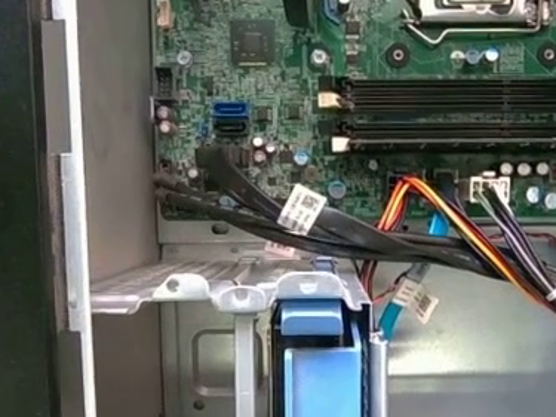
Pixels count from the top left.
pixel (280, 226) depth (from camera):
9 inches.
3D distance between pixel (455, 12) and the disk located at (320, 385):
8 inches.
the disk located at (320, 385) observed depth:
6 inches.
